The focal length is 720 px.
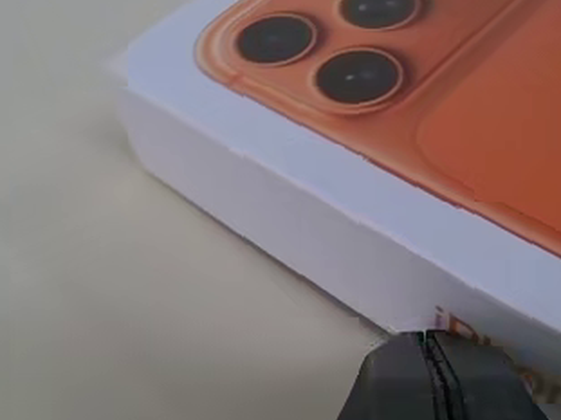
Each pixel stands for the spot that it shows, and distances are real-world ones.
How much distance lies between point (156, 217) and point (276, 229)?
1.29 inches

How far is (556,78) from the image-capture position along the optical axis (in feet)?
0.352

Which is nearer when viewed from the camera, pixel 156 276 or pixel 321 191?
pixel 321 191

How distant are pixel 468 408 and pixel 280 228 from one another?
0.166 ft

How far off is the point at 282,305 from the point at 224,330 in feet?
0.036

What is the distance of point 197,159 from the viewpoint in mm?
117

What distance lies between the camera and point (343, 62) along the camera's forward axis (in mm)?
117

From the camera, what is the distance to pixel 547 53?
0.366 feet

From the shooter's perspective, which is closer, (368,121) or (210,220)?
(368,121)

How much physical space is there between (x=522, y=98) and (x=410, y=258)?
34mm

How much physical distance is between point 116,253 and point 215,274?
0.018 metres

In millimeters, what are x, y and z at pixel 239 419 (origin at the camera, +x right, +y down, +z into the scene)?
(-6, 31, 102)

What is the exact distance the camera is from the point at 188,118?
0.112 metres

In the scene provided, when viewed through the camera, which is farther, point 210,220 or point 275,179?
point 210,220

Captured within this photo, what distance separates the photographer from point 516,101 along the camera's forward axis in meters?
0.105

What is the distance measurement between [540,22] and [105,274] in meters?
0.085

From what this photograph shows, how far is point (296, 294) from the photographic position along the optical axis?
12.2cm

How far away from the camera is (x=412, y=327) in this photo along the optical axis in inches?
3.99

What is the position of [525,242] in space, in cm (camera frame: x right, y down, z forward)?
(3.0, 0.4, 8.6)

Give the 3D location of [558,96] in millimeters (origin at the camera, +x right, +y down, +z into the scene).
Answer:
(42, -17, 104)

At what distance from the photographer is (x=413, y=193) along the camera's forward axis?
0.094 meters
